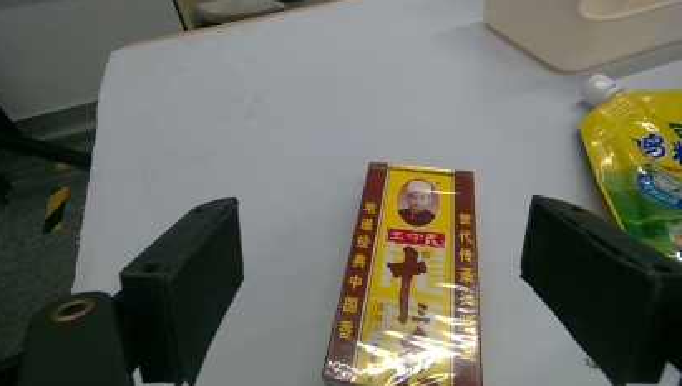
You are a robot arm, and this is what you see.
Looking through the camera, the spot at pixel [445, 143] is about 0.25 m away.
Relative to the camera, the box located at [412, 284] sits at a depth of 0.16 m.
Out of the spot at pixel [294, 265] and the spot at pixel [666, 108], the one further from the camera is the spot at pixel [666, 108].
